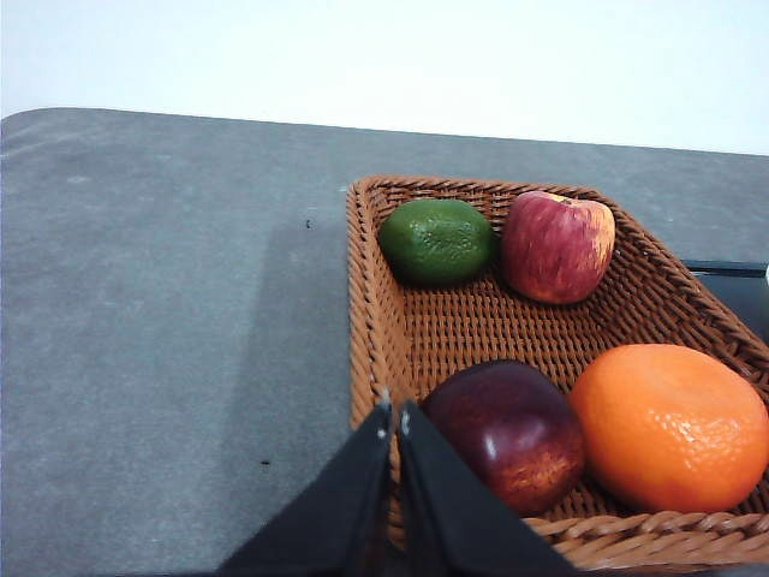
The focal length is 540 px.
To pass between the green fruit at column 436, row 241 and the orange fruit at column 674, row 423 without going around either, which side of the orange fruit at column 674, row 423 should the fingers skim past, left or right?
left

Scanning the photo from the right edge inward, does the green fruit at column 436, row 241 show up later than the red-yellow apple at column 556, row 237?
yes

In a depth map coloured red for near and blue for far, would the orange fruit at column 674, row 423 be redder than the green fruit at column 436, row 241?
yes

